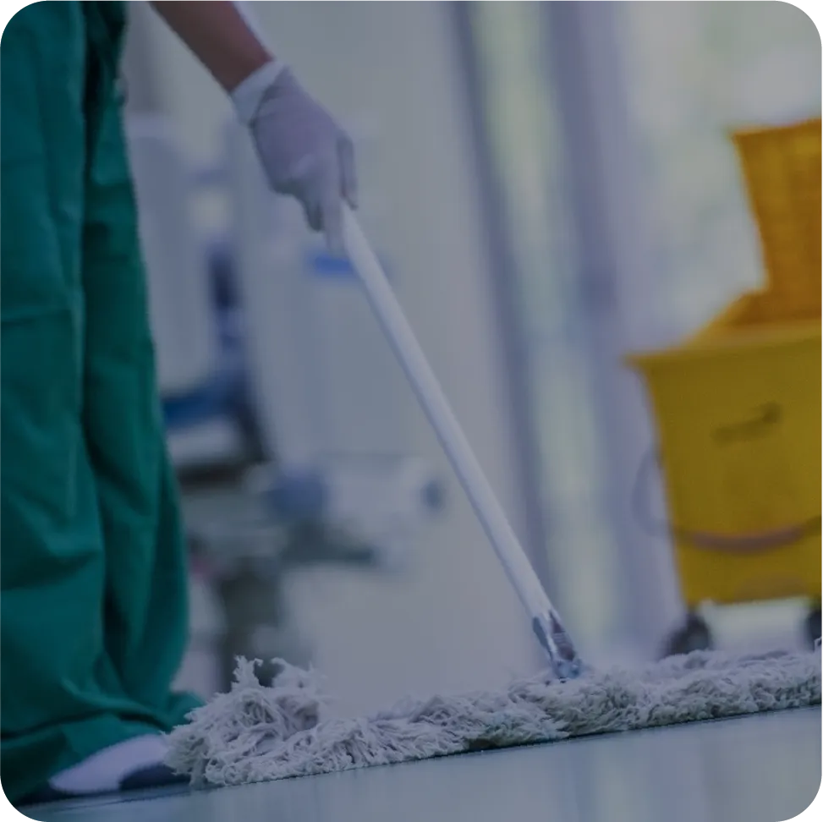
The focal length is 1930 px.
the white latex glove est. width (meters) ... 0.09
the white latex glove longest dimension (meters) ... 0.21
